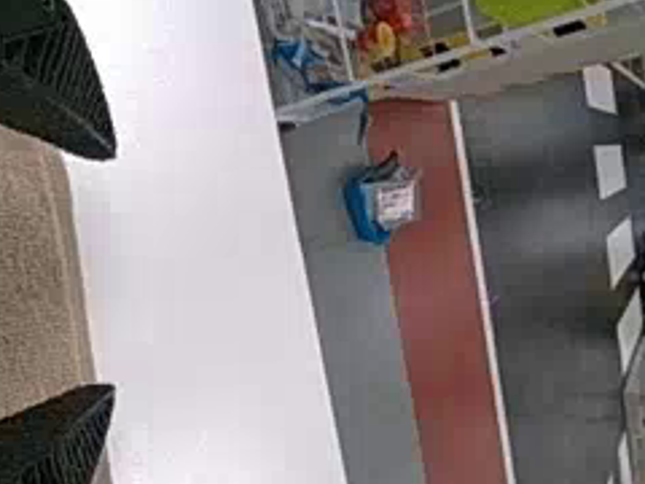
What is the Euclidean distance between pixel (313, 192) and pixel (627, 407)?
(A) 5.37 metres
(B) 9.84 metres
A
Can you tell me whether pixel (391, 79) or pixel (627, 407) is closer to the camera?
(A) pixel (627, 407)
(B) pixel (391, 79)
B
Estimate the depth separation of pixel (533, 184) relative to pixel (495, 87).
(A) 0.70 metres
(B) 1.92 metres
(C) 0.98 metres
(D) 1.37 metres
D
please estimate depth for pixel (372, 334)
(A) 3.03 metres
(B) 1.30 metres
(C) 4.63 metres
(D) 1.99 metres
D
